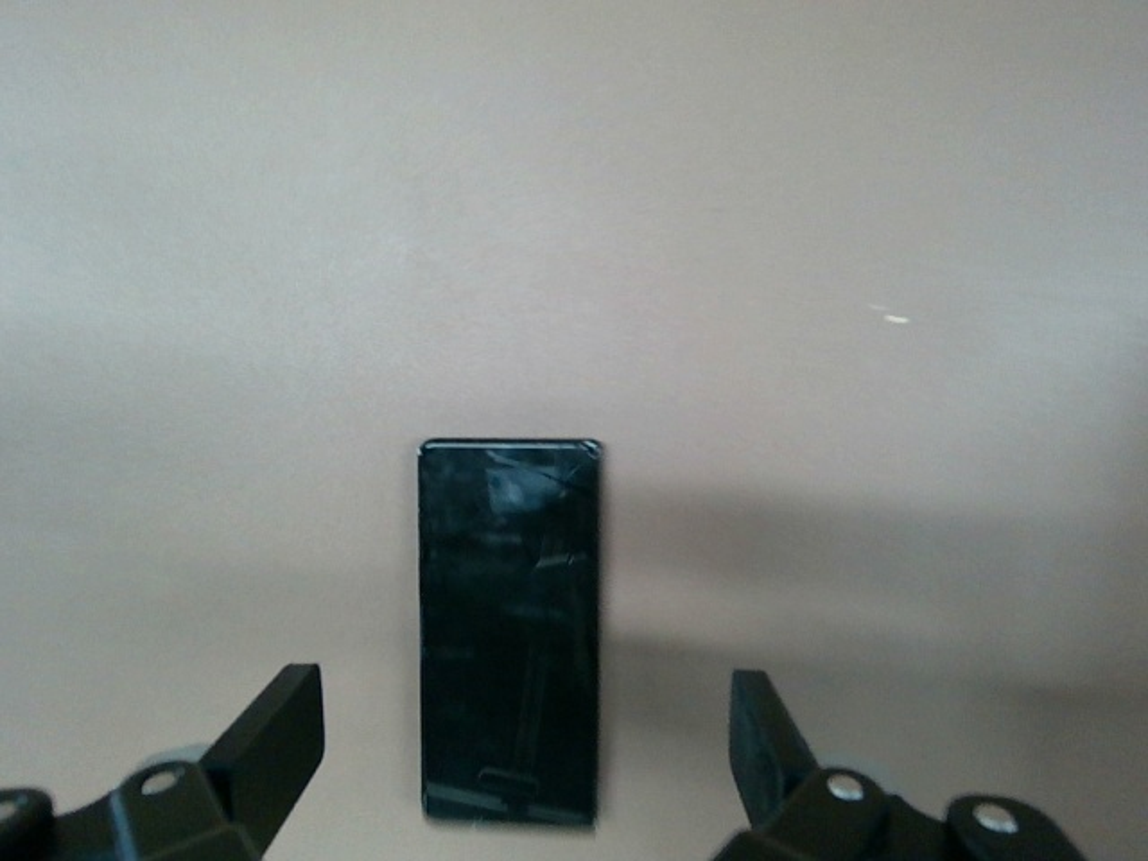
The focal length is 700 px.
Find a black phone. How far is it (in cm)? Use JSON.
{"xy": [508, 506], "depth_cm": 27.1}
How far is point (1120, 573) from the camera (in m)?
0.271
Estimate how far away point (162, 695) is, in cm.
29.2
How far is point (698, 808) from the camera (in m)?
0.285
